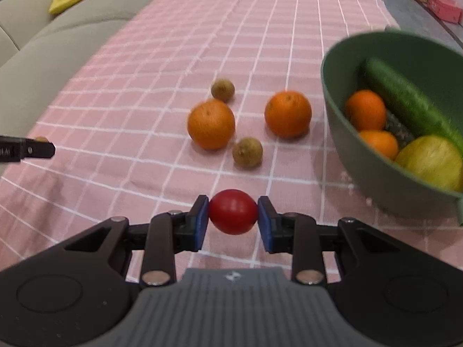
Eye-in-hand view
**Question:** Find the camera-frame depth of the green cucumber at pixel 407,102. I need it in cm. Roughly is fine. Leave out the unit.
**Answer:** 21

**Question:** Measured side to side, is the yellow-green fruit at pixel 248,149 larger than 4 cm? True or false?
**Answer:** false

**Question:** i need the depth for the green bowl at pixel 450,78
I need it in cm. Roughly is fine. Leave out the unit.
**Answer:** 22

